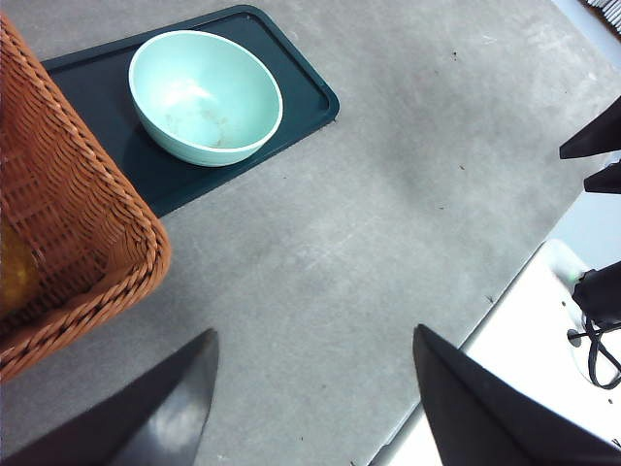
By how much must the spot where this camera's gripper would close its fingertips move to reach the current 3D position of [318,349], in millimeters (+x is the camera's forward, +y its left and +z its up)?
(236, 0, -65)

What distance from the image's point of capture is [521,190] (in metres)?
0.549

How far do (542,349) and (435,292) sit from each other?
128 millimetres

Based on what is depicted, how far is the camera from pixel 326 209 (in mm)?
423

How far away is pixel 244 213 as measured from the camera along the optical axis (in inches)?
15.24

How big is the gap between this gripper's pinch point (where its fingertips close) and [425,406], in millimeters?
32

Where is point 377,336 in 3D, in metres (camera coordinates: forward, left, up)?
(0.386, -0.053, -0.090)

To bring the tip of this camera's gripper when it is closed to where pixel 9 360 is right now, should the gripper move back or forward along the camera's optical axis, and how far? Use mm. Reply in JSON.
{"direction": "forward", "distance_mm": 105}

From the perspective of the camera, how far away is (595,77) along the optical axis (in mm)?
760

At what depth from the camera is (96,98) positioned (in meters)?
0.378

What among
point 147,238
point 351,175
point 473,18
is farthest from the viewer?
point 473,18

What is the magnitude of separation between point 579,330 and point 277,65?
1.422 ft

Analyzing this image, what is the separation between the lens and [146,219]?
0.283 metres

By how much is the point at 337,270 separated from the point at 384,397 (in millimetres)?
114

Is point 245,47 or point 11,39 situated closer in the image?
point 11,39

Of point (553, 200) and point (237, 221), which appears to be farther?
point (553, 200)

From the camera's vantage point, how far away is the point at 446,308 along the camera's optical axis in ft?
1.403

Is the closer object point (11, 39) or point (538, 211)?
point (11, 39)

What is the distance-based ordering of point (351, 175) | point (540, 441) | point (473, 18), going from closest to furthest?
point (540, 441) → point (351, 175) → point (473, 18)

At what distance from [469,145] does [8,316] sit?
0.495 m

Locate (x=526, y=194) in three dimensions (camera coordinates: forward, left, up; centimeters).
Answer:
(55.0, -25.9, 4.8)

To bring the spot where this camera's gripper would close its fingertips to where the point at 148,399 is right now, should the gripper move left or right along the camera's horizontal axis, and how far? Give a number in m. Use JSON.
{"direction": "left", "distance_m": 0.033}

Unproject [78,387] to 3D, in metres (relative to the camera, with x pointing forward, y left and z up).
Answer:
(0.286, 0.155, -0.100)

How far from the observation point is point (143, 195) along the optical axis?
35.6cm

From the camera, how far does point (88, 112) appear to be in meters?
0.369

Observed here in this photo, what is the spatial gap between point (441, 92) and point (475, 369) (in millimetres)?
536

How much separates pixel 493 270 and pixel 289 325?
243 mm
